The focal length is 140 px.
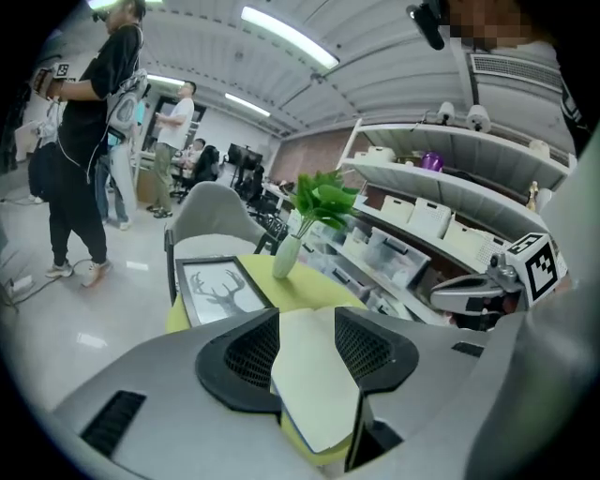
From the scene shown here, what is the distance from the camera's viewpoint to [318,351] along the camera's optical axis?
8.61 inches

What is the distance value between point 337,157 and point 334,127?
2.659ft

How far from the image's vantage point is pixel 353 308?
0.09 metres

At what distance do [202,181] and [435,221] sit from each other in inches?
126.14

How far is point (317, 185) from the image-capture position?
0.890 feet

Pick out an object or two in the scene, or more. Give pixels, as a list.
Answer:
- notebook [314, 376]

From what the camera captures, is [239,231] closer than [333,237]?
Yes

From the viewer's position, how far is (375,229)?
37.45 inches

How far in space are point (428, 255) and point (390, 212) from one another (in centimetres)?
71.7

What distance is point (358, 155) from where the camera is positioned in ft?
4.58

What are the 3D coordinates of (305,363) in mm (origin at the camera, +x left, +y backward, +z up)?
(-1, -188, -202)

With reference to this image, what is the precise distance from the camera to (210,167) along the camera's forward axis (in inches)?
82.18

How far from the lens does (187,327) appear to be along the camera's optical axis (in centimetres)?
15.3

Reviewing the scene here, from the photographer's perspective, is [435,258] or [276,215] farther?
[276,215]

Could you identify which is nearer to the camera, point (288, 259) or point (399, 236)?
point (288, 259)

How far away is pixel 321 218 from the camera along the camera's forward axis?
0.869 ft

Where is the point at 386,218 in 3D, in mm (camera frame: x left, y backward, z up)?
(-631, -998, 158)

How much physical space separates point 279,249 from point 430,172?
44.85 inches
